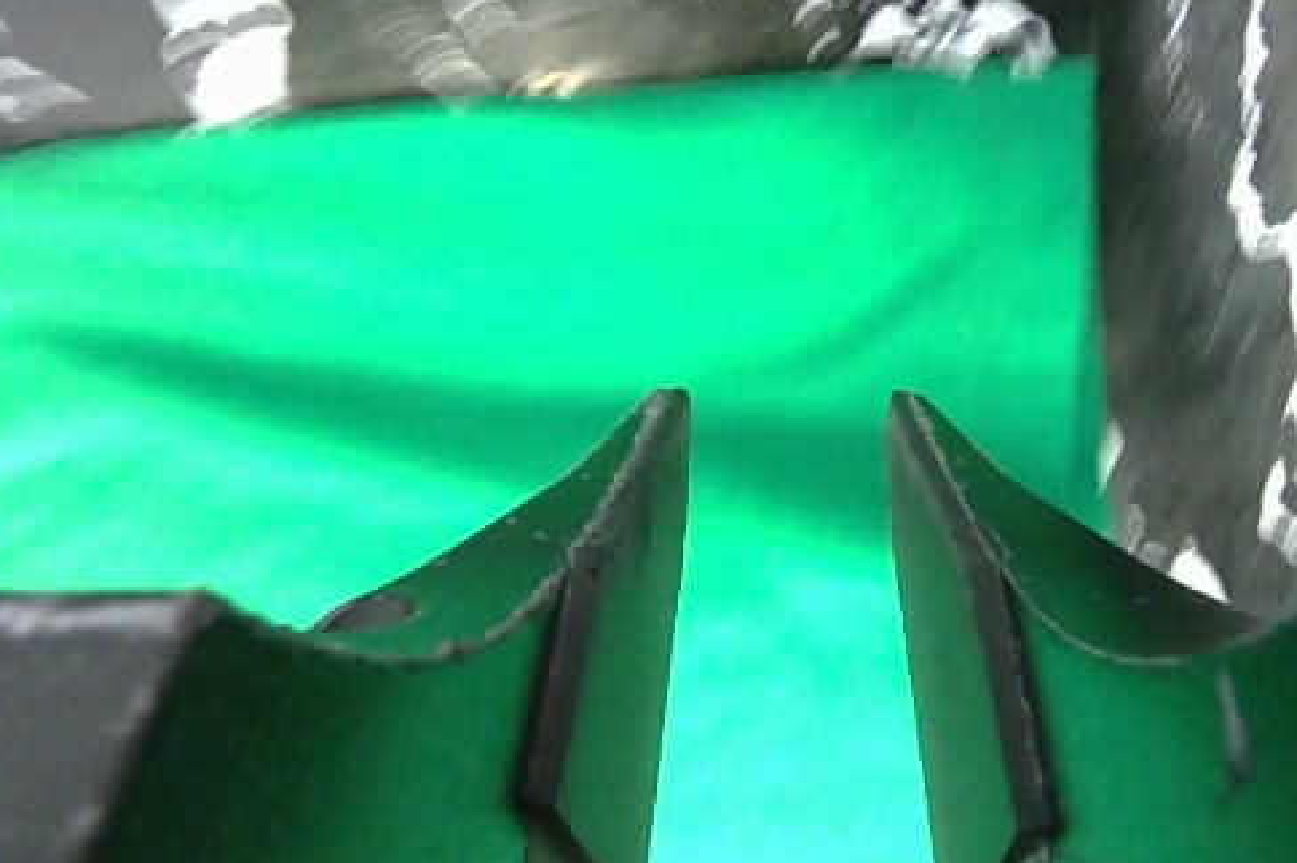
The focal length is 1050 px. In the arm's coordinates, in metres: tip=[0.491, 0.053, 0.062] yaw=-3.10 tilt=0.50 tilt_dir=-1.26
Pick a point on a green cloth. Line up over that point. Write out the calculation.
Green cloth: pixel (258, 363)
Spot straight below the gripper: (828, 275)
Error right in the picture: about -0.122 m
Error up in the picture: about -0.025 m
Picture right, in the arm's axes = (cos(yaw), sin(yaw)) = (cos(-3.10), sin(-3.10)) = (-0.999, -0.042)
Picture up, in the arm's axes = (-sin(yaw), cos(yaw)) = (0.042, -0.999)
Move = error right * picture right + error up * picture up = -0.122 * (-0.999, -0.042) + (-0.025) * (0.042, -0.999) = (0.121, 0.030) m
Goal = tip + move = (0.491, 0.053) + (0.121, 0.030) = (0.612, 0.083) m
Distance to move = sqrt(0.121^2 + 0.030^2) = 0.125 m
Lined up to begin with (within 0.02 m)? 0.125 >= 0.02, so no
